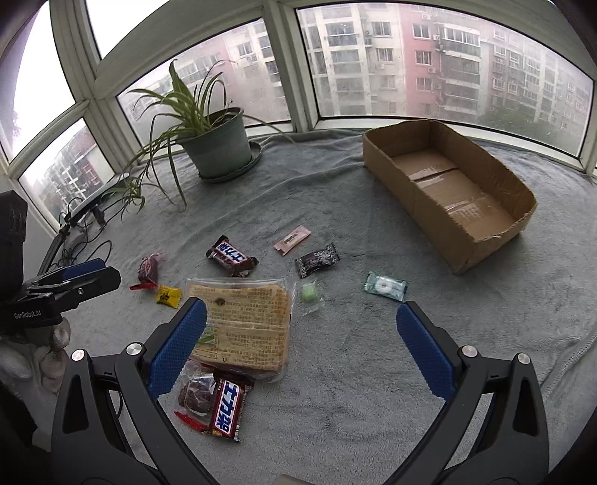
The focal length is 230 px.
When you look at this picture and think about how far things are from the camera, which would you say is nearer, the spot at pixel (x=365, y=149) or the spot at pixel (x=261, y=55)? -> spot at pixel (x=365, y=149)
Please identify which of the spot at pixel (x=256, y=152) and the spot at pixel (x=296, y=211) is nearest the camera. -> spot at pixel (x=296, y=211)
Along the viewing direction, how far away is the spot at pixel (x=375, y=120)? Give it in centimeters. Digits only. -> 45.0
